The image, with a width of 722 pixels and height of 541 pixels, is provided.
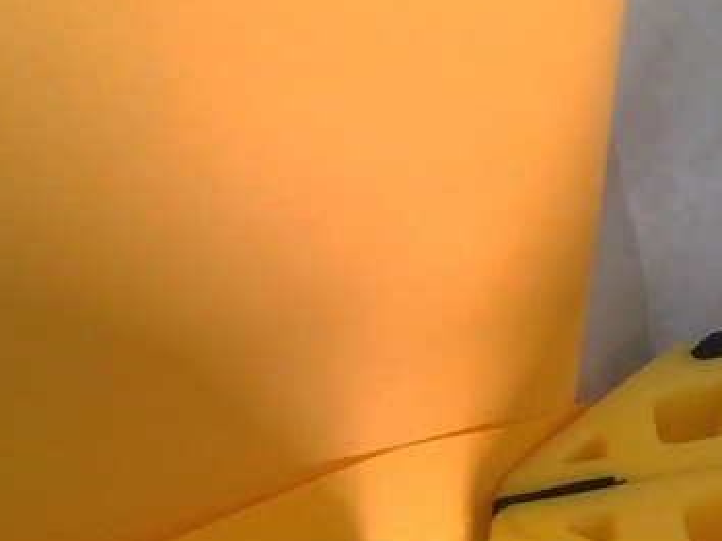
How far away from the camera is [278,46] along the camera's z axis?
0.241 ft

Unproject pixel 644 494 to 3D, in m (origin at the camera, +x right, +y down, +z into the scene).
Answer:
(0.033, 0.026, 0.094)

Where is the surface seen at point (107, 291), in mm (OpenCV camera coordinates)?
(-21, 2, 67)

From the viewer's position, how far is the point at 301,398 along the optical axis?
82mm

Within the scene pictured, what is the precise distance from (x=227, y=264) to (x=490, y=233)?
1.44 inches

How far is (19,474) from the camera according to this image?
65 millimetres

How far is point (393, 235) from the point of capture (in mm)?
87

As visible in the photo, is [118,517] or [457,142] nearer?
[118,517]

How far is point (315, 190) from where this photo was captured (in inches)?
3.11

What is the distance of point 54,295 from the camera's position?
0.211 ft

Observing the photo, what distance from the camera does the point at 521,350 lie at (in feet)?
0.346

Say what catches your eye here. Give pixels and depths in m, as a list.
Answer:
- paper (171, 186): 0.069 m

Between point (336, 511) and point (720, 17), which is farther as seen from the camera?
point (720, 17)

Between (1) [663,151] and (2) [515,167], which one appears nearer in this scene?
(2) [515,167]

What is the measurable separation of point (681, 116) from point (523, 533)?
0.066 meters

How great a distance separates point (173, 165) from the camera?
0.069m

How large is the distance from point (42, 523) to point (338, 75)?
0.048 metres

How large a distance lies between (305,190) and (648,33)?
6.0cm
